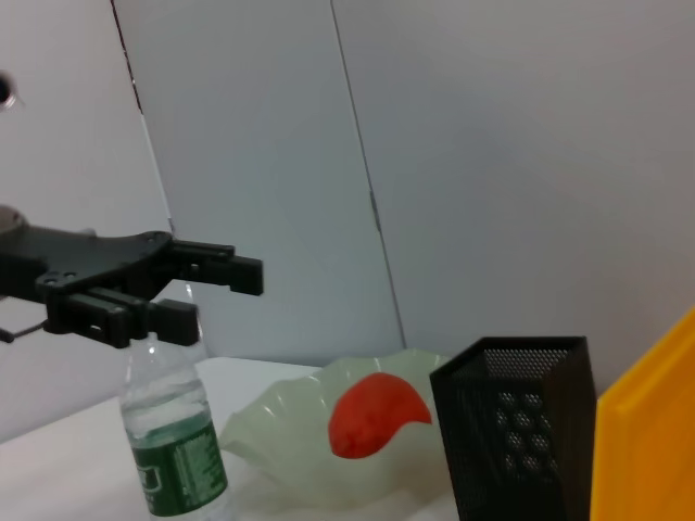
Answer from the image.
Camera-to-point at x=456, y=368 range in centimetres? A rough figure will do. 42
Camera-to-pen holder at pixel x=521, y=423 range in centimetres? A rough figure will do. 37
Camera-to-bottle at pixel x=173, y=445 range in centimetres? A rough figure will do. 46
